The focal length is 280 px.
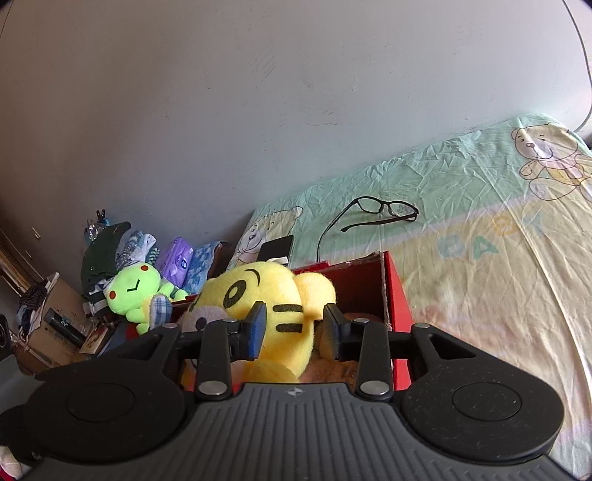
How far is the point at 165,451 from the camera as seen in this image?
36 mm

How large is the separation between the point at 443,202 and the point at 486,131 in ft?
0.793

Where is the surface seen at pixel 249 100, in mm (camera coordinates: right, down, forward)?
(-100, -298, 523)

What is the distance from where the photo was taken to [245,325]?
0.101 meters

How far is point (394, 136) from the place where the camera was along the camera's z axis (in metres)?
0.523

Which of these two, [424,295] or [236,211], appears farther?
[236,211]

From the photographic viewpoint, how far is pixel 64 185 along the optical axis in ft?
2.582

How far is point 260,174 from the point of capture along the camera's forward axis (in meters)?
0.647

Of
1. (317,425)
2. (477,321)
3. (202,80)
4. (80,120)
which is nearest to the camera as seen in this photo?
(317,425)

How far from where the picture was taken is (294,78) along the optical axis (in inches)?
18.85

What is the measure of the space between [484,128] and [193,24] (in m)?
0.643

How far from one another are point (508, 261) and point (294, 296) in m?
0.269

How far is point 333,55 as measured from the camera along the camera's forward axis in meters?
0.432

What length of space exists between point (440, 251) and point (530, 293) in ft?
0.445

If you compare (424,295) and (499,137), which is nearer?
(424,295)

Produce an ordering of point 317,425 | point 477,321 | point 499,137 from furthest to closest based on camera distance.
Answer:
point 499,137 > point 477,321 > point 317,425

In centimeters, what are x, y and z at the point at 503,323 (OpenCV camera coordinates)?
(21.2, 8.4, 21.5)

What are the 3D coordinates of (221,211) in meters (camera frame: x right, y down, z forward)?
(-0.209, -0.084, 0.747)

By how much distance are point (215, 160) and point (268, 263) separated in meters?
0.535

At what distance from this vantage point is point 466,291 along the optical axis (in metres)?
0.267

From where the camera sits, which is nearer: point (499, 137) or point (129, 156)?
point (499, 137)

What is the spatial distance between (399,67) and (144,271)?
0.661 meters

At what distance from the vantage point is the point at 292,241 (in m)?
0.501
